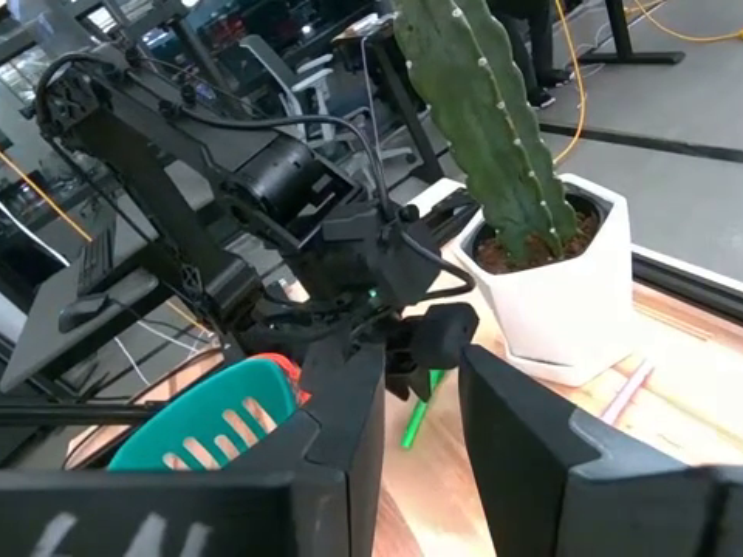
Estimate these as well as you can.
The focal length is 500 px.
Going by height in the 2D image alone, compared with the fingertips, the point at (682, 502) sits lower.
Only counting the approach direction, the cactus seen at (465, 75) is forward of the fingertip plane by 25.1cm.
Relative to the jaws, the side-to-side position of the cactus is 4.4cm right.
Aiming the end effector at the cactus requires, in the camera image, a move up.
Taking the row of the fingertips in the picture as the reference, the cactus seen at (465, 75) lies above it.
